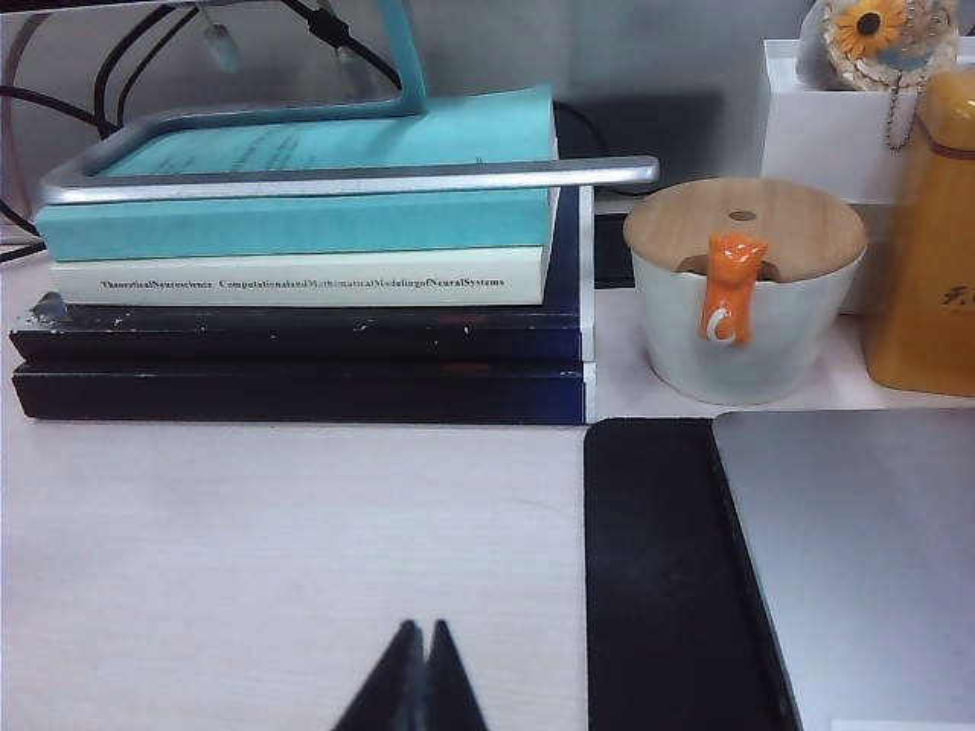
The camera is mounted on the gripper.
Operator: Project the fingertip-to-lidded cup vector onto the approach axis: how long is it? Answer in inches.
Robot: 7.4 inches
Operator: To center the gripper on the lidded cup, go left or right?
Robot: Right
